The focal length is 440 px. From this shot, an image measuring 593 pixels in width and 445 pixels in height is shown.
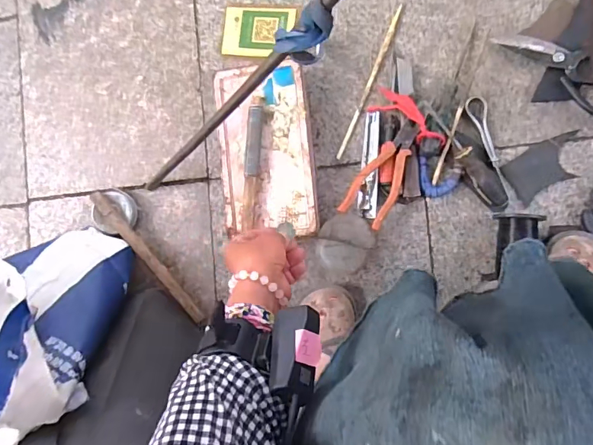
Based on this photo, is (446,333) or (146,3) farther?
(146,3)

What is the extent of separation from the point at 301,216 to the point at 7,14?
1.757ft

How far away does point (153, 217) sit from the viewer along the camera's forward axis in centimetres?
61.9

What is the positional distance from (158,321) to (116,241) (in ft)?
0.408

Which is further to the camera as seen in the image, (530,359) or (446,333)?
(446,333)

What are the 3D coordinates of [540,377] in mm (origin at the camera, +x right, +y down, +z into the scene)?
(101, 64, 182)

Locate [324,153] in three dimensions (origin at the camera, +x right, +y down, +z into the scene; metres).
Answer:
(0.037, -0.091, 0.582)

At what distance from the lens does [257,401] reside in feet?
0.979

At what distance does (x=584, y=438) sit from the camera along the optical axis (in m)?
0.169

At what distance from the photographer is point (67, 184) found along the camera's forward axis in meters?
0.643

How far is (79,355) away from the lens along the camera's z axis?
1.465 feet

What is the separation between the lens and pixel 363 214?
56.4 centimetres

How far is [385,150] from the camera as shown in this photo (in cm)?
54.6

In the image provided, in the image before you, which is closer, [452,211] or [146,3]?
[452,211]

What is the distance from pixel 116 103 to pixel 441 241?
485mm

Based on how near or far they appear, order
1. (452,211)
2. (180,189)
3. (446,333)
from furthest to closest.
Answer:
(180,189) > (452,211) > (446,333)

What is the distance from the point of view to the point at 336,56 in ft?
1.918

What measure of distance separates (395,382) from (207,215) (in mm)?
428

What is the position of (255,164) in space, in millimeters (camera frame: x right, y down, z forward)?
(-51, -72, 548)

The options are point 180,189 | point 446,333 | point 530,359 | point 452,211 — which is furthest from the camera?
point 180,189

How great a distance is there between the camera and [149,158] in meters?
0.621

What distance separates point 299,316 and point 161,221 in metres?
0.350

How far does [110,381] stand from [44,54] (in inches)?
18.94
